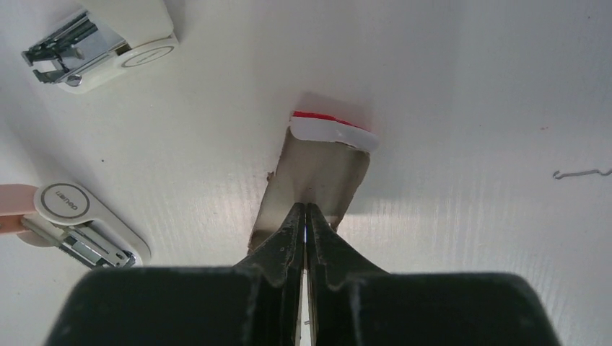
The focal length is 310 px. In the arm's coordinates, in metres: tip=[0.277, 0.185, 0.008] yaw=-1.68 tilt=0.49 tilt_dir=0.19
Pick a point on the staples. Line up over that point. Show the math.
Staples: at (317, 169)
Spot straight below the gripper: (305, 206)
Gap right in the picture ≈ 0.006 m
Gap up in the picture ≈ 0.022 m
Picture right, in the arm's axes = (cos(yaw), sin(yaw)) = (cos(-1.68), sin(-1.68)) = (-0.109, -0.994)
Picture up, in the arm's axes = (-sin(yaw), cos(yaw)) = (0.994, -0.109)
Move = gap right * picture right + gap up * picture up = 0.006 * (-0.109, -0.994) + 0.022 * (0.994, -0.109) = (0.021, -0.008) m
Target = tip + move = (0.277, 0.185) + (0.021, -0.008) = (0.298, 0.177) m
Distance to move = sqrt(0.021^2 + (-0.008)^2) = 0.022 m
Already lined up (within 0.02 m)? 0.022 >= 0.02, so no
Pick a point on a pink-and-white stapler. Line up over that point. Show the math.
Pink-and-white stapler: at (76, 215)
Spot straight below the gripper: (305, 206)
Gap right in the picture ≈ -0.115 m
Gap up in the picture ≈ -0.008 m
Picture right, in the arm's axes = (cos(yaw), sin(yaw)) = (cos(-1.68), sin(-1.68)) = (-0.109, -0.994)
Picture up, in the arm's axes = (-sin(yaw), cos(yaw)) = (0.994, -0.109)
Move = gap right * picture right + gap up * picture up = -0.115 * (-0.109, -0.994) + (-0.008) * (0.994, -0.109) = (0.005, 0.115) m
Target = tip + move = (0.277, 0.185) + (0.005, 0.115) = (0.282, 0.300) m
Distance to move = sqrt(0.005^2 + 0.115^2) = 0.115 m
Already lined up (within 0.02 m)? 0.115 >= 0.02, so no
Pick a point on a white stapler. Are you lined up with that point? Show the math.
White stapler: at (101, 40)
Spot straight below the gripper: (305, 206)
Gap right in the picture ≈ -0.082 m
Gap up in the picture ≈ 0.075 m
Picture right, in the arm's axes = (cos(yaw), sin(yaw)) = (cos(-1.68), sin(-1.68)) = (-0.109, -0.994)
Picture up, in the arm's axes = (-sin(yaw), cos(yaw)) = (0.994, -0.109)
Move = gap right * picture right + gap up * picture up = -0.082 * (-0.109, -0.994) + 0.075 * (0.994, -0.109) = (0.083, 0.073) m
Target = tip + move = (0.277, 0.185) + (0.083, 0.073) = (0.360, 0.258) m
Distance to move = sqrt(0.083^2 + 0.073^2) = 0.111 m
Lined up (within 0.02 m)? 0.111 >= 0.02, so no
